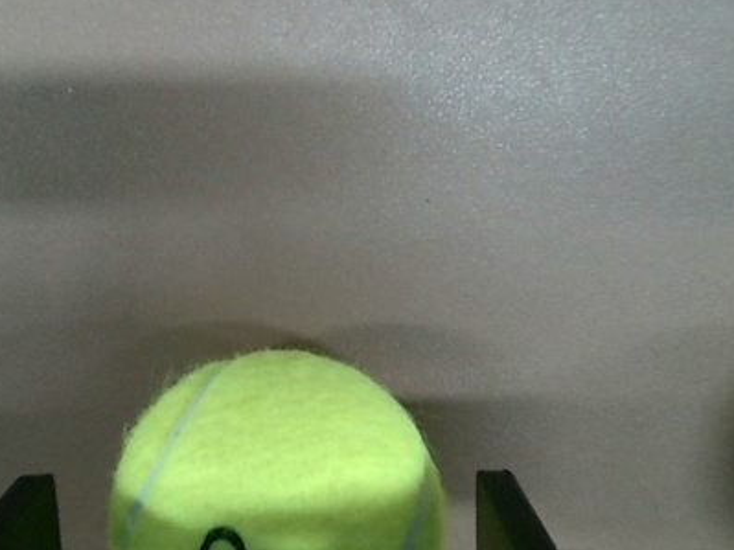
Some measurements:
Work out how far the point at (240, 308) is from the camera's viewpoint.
7in

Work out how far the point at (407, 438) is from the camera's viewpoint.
5in

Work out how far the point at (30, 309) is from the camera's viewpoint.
7in

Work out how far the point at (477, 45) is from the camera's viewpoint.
6in

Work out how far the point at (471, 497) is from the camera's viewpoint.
7in

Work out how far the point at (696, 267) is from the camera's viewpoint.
7in

